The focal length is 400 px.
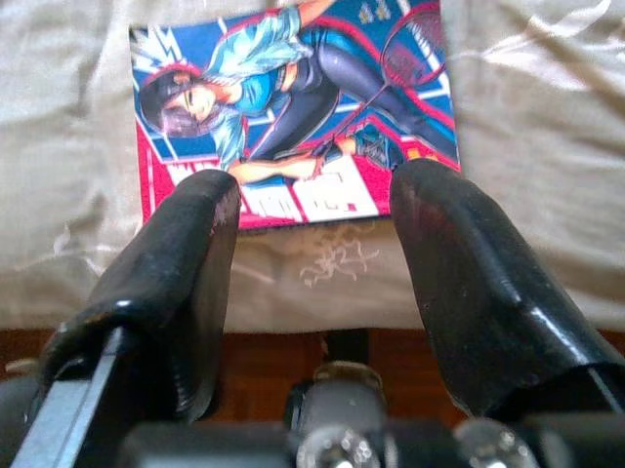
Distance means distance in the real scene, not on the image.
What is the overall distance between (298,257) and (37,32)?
0.263 m

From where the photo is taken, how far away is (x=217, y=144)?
0.865 feet

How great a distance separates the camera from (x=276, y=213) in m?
0.254

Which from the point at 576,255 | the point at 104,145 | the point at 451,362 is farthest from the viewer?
the point at 104,145

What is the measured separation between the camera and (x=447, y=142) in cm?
24.4

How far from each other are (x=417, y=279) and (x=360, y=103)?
191 millimetres

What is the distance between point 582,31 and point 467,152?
0.099 metres

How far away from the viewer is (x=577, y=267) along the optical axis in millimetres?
237

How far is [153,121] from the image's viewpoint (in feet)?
0.878

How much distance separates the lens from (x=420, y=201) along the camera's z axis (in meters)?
0.080

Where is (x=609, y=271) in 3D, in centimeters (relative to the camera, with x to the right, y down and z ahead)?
(18.4, 2.5, 23.4)

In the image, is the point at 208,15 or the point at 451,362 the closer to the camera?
the point at 451,362

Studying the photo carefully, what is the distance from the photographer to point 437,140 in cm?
24.5

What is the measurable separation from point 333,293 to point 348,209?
0.061 metres

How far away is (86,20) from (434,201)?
327mm

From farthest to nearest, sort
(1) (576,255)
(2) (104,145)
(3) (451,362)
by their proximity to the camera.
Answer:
(2) (104,145) → (1) (576,255) → (3) (451,362)

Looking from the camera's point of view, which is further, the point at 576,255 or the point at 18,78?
the point at 18,78

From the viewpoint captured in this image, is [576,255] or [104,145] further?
[104,145]

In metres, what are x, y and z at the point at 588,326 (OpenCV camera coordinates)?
(0.043, 0.014, 0.058)

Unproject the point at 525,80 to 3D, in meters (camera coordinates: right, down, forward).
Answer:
(0.139, -0.096, 0.245)

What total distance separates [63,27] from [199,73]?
0.120 m

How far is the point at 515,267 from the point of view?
5.8cm

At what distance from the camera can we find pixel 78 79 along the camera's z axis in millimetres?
290
